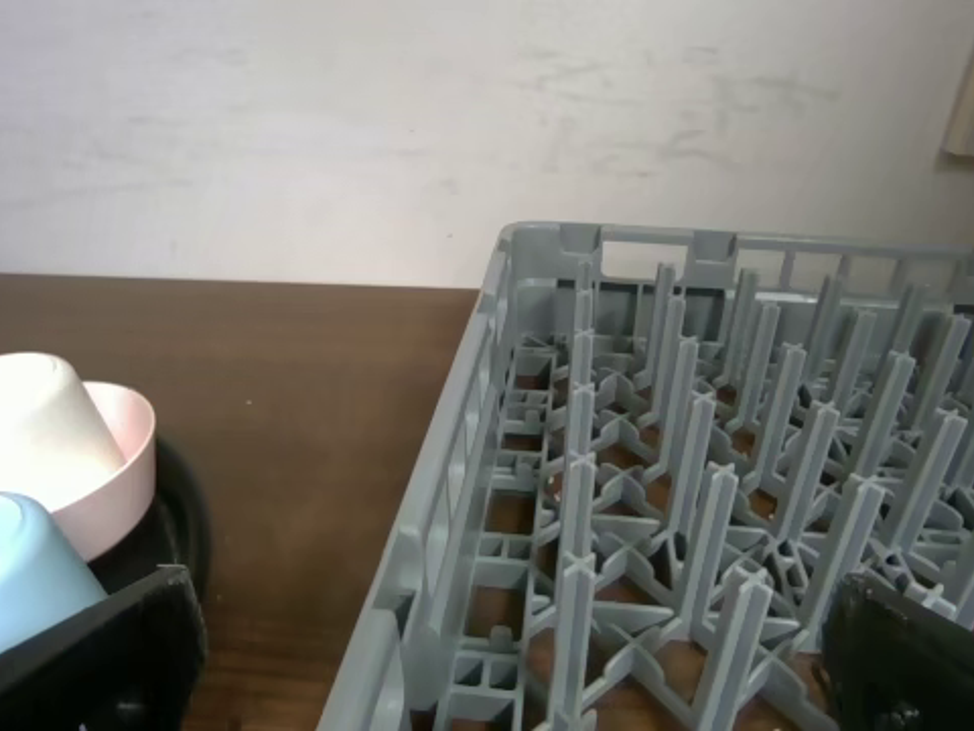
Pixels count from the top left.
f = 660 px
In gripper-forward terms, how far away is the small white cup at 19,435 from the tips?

0.174 m

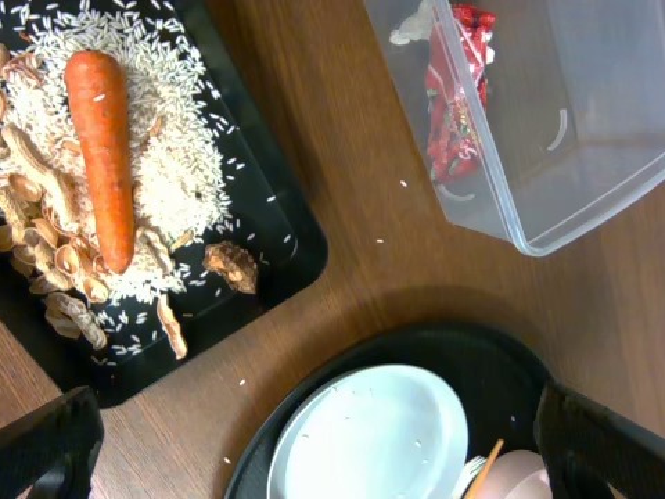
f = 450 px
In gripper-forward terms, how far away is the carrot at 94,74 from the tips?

0.196 m

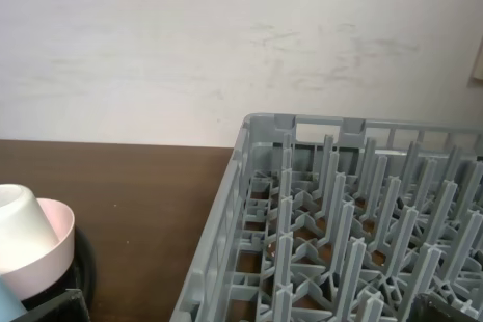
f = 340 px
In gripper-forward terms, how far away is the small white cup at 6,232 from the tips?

0.177 m

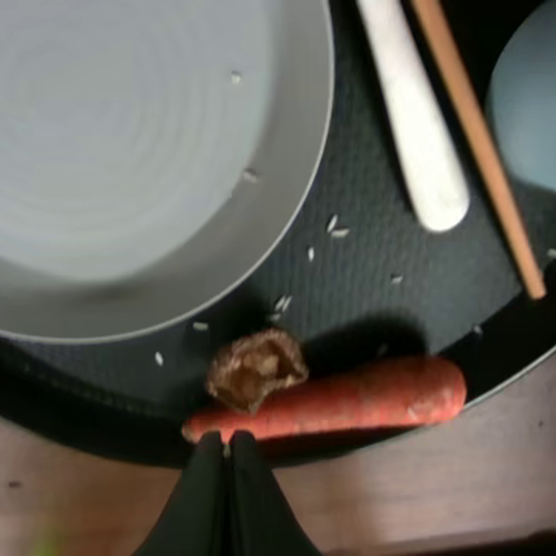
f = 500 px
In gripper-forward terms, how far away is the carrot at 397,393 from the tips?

0.105 m

